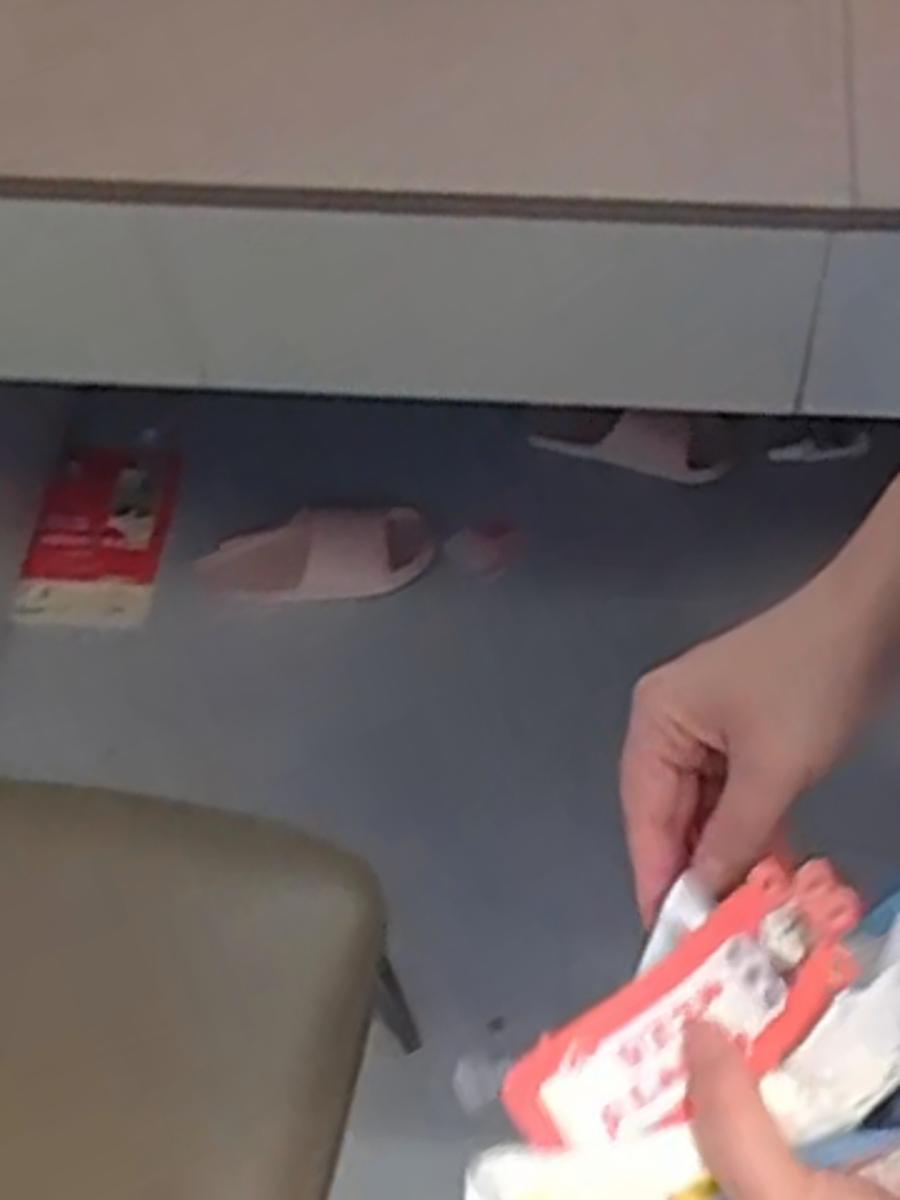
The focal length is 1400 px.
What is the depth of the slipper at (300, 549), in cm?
154.0
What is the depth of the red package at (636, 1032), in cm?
42.4
